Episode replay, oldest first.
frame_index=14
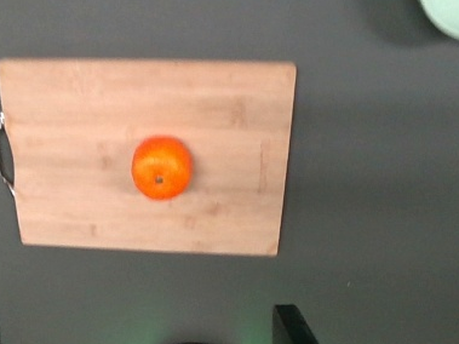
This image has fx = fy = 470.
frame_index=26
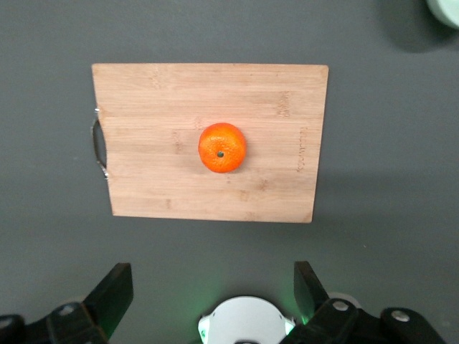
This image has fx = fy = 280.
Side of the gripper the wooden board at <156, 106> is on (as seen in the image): left
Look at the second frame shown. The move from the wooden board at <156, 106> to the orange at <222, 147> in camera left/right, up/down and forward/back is 9.8 centimetres to the right, 6.3 centimetres down and 4.3 centimetres back.
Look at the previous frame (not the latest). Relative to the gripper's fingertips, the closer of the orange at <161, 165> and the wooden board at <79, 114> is the orange.
